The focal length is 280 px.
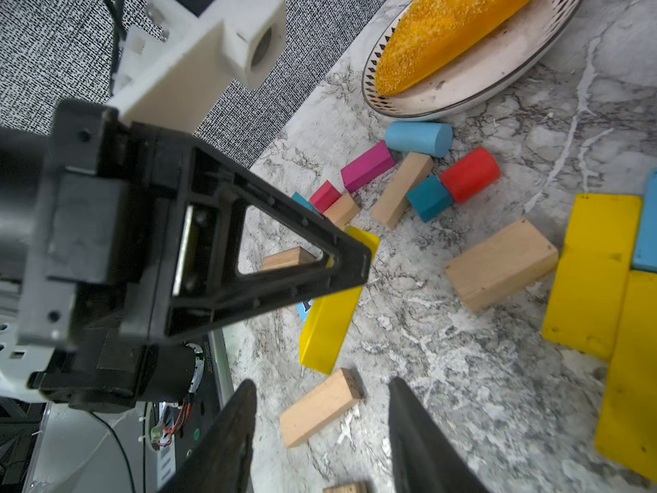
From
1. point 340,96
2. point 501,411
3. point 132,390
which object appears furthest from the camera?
point 340,96

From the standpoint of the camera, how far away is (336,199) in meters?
0.324

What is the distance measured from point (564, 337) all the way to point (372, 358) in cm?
13.1

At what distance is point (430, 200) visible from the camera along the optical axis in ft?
0.815

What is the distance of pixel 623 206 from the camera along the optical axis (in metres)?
0.169

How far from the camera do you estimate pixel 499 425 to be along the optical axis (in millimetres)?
175

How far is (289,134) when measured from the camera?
1.617 feet

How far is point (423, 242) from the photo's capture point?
0.833 feet

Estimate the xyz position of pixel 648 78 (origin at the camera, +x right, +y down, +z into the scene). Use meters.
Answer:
(0.228, -0.112, 0.200)

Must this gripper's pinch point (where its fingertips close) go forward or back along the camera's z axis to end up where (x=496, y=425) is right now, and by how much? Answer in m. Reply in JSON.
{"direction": "forward", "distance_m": 0.079}

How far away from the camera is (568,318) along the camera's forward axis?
0.164 metres

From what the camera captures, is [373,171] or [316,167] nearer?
[373,171]

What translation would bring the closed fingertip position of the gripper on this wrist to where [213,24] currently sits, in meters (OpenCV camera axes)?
(-0.040, -0.125, 0.002)

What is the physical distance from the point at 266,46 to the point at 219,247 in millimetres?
82

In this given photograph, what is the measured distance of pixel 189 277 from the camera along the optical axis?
0.298 ft

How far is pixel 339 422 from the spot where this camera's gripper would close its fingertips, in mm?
164

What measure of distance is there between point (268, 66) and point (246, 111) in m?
0.441

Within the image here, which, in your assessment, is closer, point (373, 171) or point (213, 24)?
point (213, 24)

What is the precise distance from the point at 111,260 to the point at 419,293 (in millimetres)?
216

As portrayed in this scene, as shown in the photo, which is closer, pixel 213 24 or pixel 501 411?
pixel 213 24

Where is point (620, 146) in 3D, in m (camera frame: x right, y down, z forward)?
(0.202, -0.064, 0.194)

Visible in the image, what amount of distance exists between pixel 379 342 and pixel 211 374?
9.01 inches

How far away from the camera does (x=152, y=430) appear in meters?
0.350

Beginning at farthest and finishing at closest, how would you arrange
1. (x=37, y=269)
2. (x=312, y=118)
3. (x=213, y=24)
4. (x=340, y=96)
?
(x=312, y=118)
(x=340, y=96)
(x=213, y=24)
(x=37, y=269)

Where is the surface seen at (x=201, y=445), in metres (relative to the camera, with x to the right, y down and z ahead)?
(-0.031, 0.045, 0.067)

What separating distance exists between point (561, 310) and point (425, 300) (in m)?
0.087

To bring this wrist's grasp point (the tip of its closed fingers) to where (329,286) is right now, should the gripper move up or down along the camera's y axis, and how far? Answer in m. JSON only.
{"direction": "up", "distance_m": 0.034}
